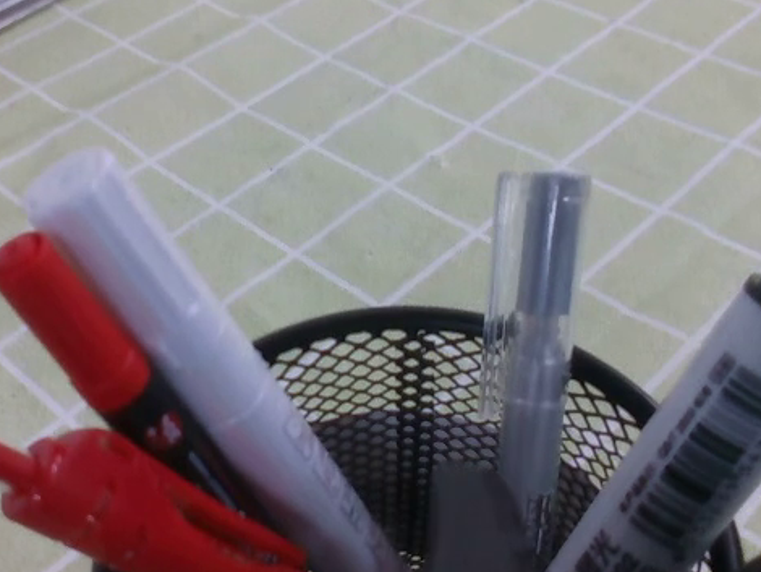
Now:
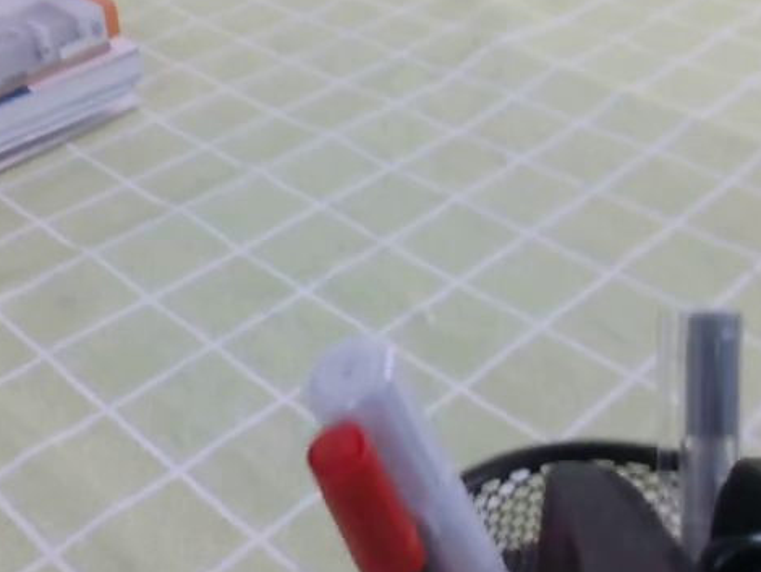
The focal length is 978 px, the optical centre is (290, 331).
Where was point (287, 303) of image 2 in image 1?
[294, 158]
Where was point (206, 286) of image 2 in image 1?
[209, 145]
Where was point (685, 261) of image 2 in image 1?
[714, 92]
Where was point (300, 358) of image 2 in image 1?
[310, 214]
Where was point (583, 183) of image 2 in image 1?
[605, 17]
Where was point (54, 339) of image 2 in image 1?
hidden
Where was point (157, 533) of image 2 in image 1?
hidden
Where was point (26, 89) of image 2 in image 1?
out of view
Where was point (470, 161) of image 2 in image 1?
[483, 0]
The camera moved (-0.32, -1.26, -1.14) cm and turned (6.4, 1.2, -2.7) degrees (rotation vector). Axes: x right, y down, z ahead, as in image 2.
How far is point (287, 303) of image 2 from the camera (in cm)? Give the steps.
Match in image 1: (294, 158)
Lens distortion: small
With the camera's turn undone = (294, 158) rotated by (-6.4, -1.2, 2.7) degrees = (279, 269)
Disparity in y = 269 - 303 = -34 px
Pixels from centre = 269 - 331 = -62 px
Depth = (focal length * move down - pixels from centre * move ahead) / disparity = (978 * (-1.26) - (-62) * (-1.14)) / (-34) = (-1232.28 - 70.68) / (-34) = -1302.96 / (-34) = 38.3 cm
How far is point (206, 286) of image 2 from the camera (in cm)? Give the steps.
Match in image 1: (209, 145)
Lens distortion: small
With the camera's turn undone = (209, 145) rotated by (-6.4, -1.2, 2.7) degrees = (196, 252)
Disparity in y = 252 - 286 = -34 px
Pixels from centre = 252 - 331 = -79 px
Depth = (focal length * move down - pixels from centre * move ahead) / disparity = (978 * (-1.26) - (-79) * (-1.14)) / (-34) = (-1232.28 - 90.06) / (-34) = -1322.34 / (-34) = 38.9 cm
